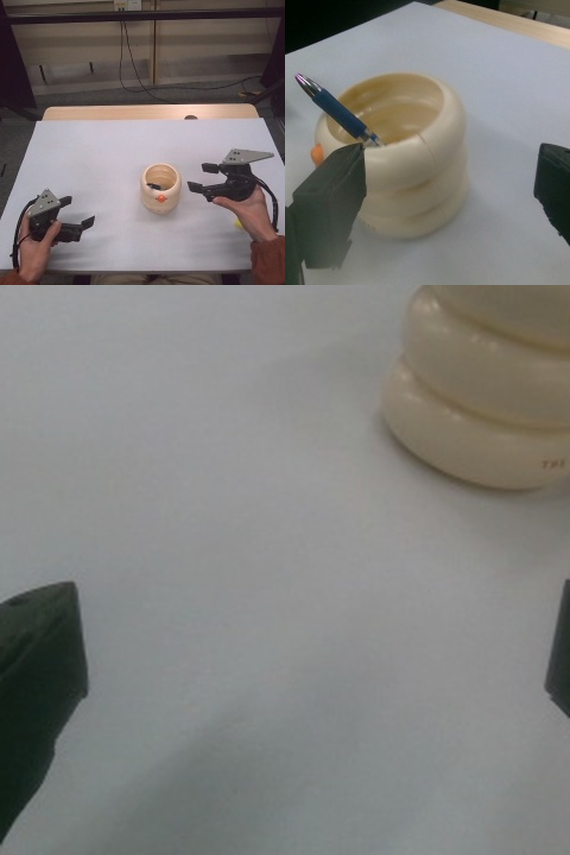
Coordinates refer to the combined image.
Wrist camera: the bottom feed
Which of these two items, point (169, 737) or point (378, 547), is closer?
point (169, 737)

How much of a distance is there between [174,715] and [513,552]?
0.150 metres

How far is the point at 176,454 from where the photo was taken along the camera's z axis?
22.3 centimetres

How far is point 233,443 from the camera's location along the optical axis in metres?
0.234

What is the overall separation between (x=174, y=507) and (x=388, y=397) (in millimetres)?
116

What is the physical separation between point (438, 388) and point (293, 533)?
86 millimetres

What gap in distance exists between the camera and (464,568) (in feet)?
0.660

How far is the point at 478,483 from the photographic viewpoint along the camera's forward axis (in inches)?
9.07

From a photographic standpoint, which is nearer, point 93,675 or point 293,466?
point 93,675

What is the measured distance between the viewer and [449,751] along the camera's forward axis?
0.149m

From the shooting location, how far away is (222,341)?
0.302 metres

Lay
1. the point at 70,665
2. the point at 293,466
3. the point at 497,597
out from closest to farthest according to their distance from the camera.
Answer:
the point at 70,665, the point at 497,597, the point at 293,466

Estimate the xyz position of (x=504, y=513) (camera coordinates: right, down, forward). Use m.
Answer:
(0.096, -0.025, 0.229)

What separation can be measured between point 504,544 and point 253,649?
0.119m

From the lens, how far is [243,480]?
8.56 inches

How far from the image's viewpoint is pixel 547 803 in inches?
5.63

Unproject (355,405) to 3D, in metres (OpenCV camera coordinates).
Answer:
(0.037, -0.087, 0.274)
